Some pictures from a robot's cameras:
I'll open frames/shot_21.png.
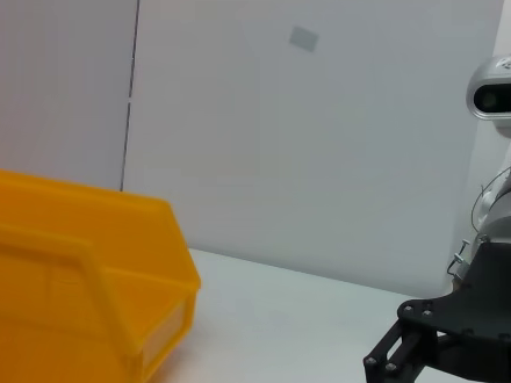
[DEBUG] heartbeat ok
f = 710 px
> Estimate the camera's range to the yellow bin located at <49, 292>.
about 43.0cm
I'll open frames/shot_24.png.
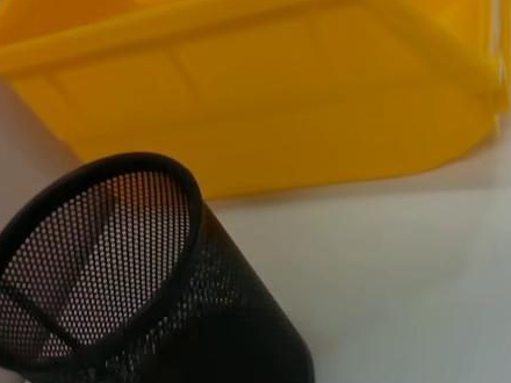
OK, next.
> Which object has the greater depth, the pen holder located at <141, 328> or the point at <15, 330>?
the point at <15, 330>
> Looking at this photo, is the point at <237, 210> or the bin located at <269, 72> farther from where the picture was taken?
the point at <237, 210>
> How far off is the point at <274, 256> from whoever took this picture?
about 33.4cm
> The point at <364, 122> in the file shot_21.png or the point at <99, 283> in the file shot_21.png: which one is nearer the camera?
the point at <99, 283> in the file shot_21.png
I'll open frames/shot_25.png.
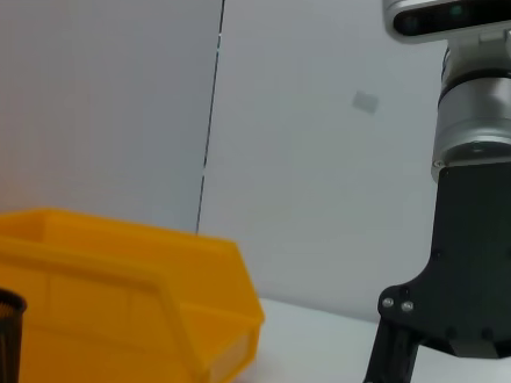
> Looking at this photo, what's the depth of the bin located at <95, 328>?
about 49.1cm
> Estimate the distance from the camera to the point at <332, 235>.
about 87.3cm
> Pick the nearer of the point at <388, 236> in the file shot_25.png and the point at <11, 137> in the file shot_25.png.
the point at <11, 137> in the file shot_25.png
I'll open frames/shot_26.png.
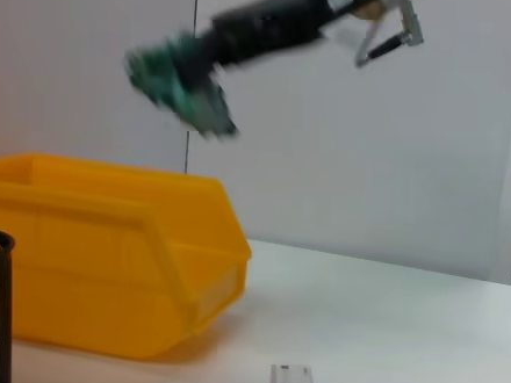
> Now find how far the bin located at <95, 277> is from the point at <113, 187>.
about 13.9cm
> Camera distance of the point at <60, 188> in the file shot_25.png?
about 67.5cm
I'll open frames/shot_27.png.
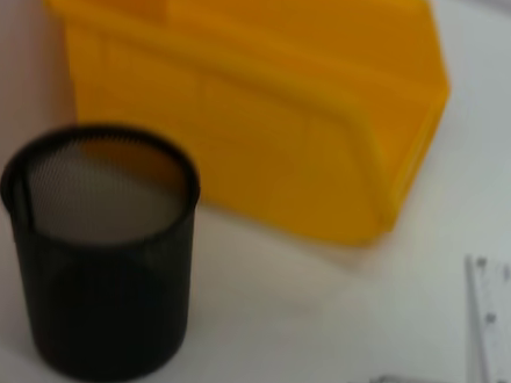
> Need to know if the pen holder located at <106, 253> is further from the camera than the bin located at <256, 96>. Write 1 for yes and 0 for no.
0
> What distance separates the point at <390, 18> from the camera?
about 45.8cm
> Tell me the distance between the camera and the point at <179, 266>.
about 32.5cm
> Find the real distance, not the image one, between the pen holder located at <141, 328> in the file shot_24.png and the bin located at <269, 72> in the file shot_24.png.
about 13.2cm
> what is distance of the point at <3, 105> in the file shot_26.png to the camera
about 62.8cm
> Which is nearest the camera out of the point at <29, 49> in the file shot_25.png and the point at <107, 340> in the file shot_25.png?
the point at <107, 340> in the file shot_25.png
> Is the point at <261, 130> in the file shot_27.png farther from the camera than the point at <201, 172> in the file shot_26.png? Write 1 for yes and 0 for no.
0
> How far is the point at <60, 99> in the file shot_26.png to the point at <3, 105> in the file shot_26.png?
about 7.9cm
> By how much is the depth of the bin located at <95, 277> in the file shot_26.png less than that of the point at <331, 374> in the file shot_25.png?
14.4cm
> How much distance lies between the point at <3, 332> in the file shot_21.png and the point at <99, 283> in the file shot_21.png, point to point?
about 7.7cm
